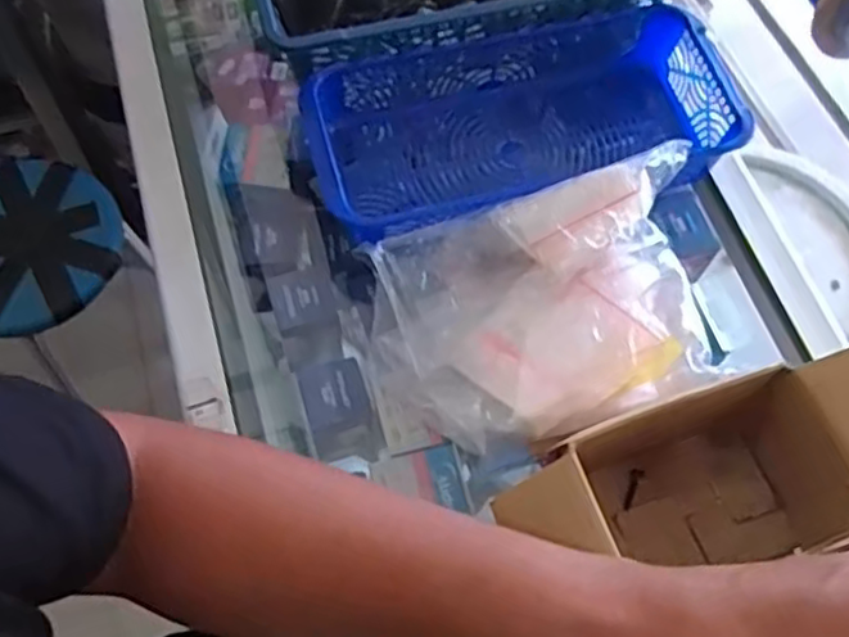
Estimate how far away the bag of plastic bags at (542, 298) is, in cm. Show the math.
Edges: (373, 376), (684, 269)
Physical size ≈ 18.8 cm
Size in pixels = √((684 − 373)² + (376 − 269)²) = 329 px
Focal length ≈ 820 px
Depth = focal length × physical size ÷ size in pixels = 820 × 18.8 ÷ 329 = 46.9 cm
